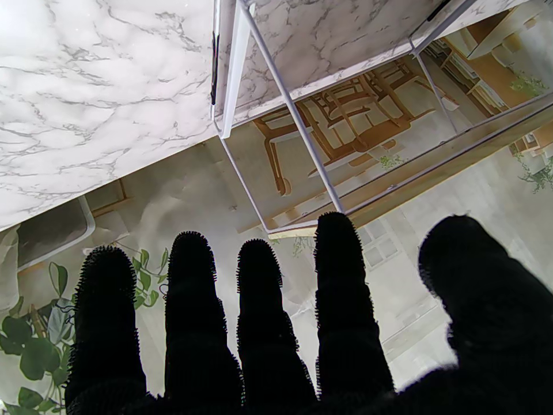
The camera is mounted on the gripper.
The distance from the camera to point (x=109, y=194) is 68.2 centimetres.
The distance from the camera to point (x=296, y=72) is 42.7 centimetres.
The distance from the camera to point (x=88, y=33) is 19.6 centimetres.
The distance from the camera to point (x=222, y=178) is 74.0 centimetres.
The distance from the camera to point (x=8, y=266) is 63.8 centimetres.
